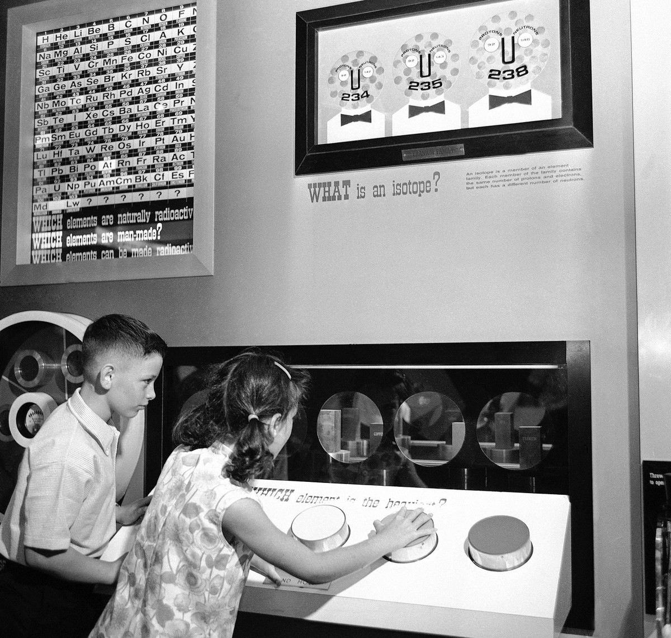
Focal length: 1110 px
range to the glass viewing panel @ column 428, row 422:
2.72m
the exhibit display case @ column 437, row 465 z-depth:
2.70m
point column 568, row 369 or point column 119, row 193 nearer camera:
Point column 568, row 369
